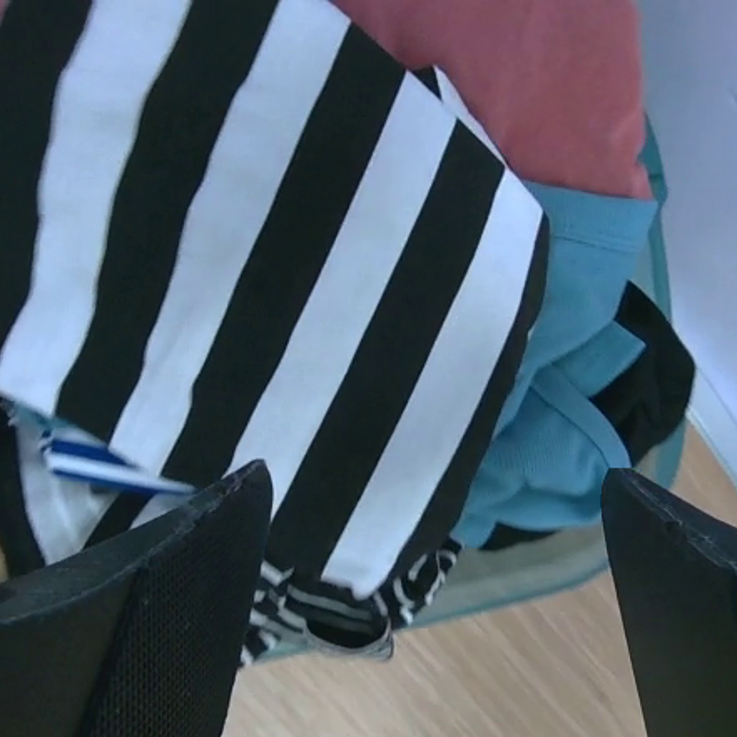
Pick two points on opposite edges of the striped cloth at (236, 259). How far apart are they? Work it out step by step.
Physical size ≈ 14.4 cm
Endpoints: (112, 453), (375, 44)
Size in pixels = √((375 - 112)² + (453 - 44)²) = 486 px
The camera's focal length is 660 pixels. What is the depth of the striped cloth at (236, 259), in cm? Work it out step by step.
Depth = focal length · physical size / size in pixels = 660 · 14.4 / 486 = 19.6 cm
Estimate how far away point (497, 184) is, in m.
0.20
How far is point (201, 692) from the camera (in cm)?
10.3
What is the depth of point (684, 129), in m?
0.30
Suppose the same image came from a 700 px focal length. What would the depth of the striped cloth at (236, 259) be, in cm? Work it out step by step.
Depth = focal length · physical size / size in pixels = 700 · 14.4 / 486 = 20.7 cm
